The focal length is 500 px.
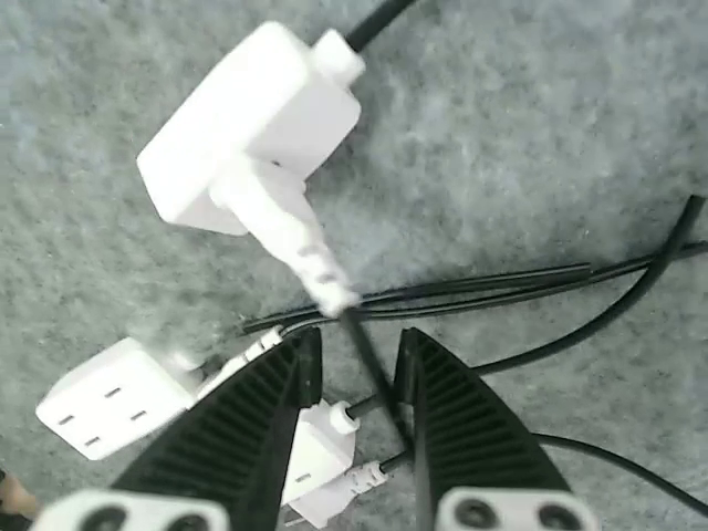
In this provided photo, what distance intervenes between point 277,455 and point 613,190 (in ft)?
0.362

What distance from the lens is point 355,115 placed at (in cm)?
11.3

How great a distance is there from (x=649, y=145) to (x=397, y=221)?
0.069 meters

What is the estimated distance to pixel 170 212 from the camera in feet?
0.376

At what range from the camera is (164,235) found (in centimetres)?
15.6

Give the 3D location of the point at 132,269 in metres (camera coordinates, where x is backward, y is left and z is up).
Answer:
(-0.163, 0.076, -0.001)

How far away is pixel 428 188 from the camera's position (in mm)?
141

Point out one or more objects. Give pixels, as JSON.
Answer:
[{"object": "black cord", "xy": [377, 372]}, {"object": "white plug", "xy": [292, 238]}]

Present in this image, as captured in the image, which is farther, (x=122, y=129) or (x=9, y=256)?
(x=9, y=256)

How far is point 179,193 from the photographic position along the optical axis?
113 millimetres

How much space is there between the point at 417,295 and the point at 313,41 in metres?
0.077

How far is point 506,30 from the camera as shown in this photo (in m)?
0.121

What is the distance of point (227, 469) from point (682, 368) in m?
0.150

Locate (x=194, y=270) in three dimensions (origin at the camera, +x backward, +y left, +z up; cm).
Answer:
(-16.1, 5.5, -0.1)

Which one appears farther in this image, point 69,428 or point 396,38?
point 69,428

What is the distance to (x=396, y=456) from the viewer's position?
193 millimetres

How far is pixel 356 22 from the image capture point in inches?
4.82

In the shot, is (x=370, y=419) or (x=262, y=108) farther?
(x=370, y=419)
